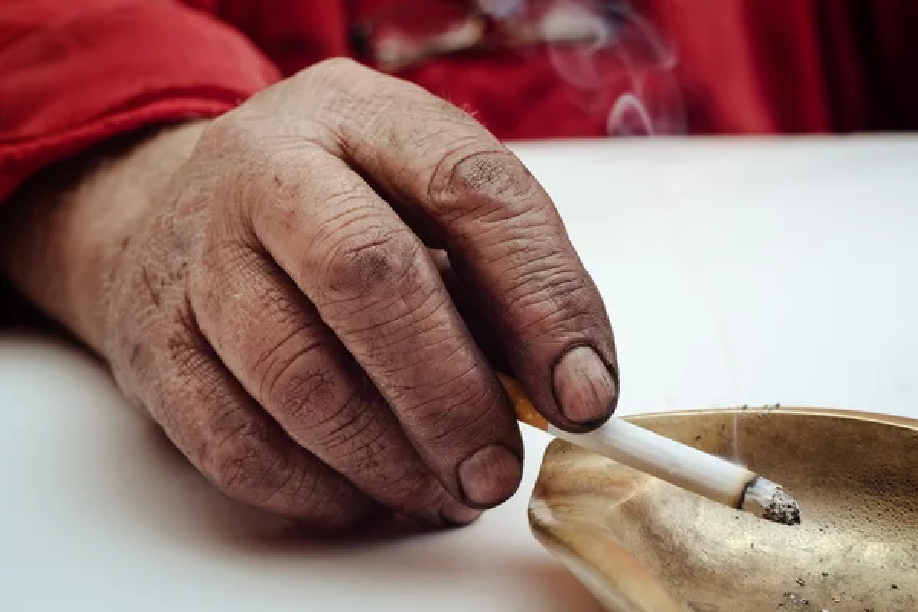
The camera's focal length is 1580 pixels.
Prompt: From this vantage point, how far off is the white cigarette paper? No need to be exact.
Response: 30 cm

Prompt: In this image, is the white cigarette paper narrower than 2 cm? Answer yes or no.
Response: yes

